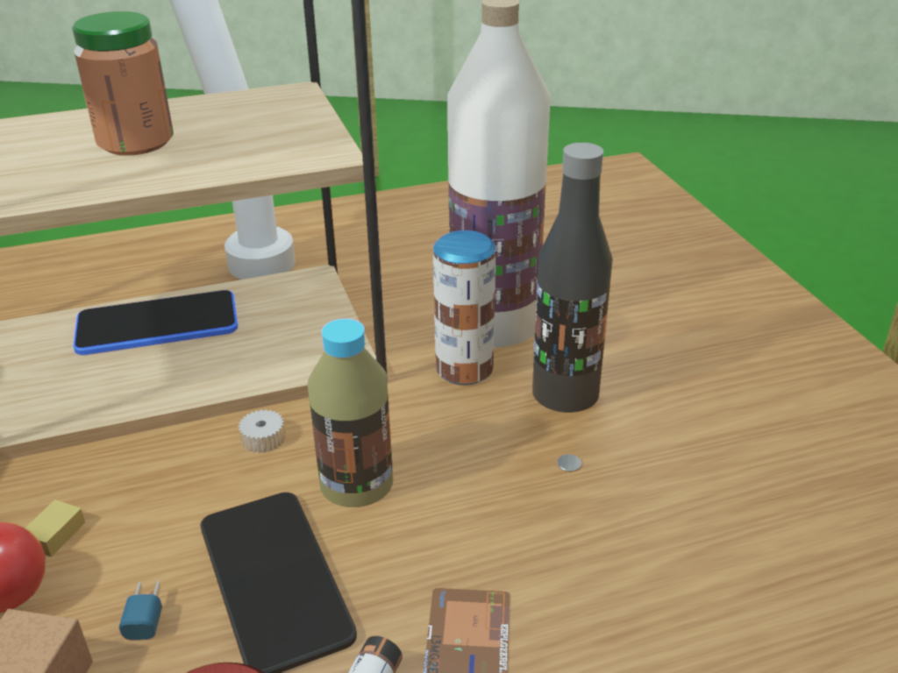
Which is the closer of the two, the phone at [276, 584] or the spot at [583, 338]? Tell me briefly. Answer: The phone at [276, 584], I think.
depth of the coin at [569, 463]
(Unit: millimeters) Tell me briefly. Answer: I'd estimate 769 mm.
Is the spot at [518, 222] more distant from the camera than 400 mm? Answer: yes
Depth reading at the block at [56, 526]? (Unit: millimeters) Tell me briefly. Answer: Approximately 699 mm.
